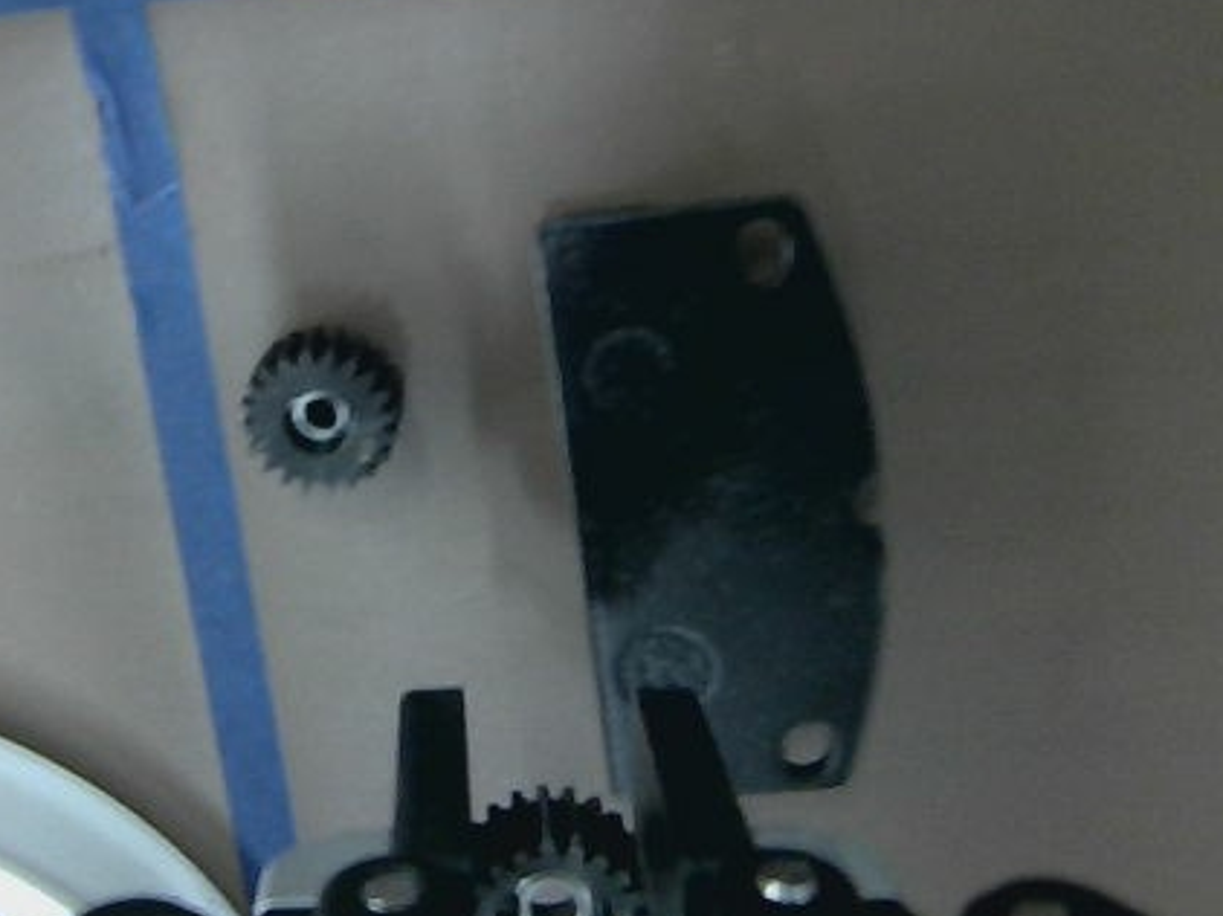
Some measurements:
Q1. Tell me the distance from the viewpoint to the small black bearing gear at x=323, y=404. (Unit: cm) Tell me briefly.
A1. Approximately 18.8 cm.

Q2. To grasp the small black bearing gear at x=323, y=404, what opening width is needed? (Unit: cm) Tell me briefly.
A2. It measures about 2.1 cm.

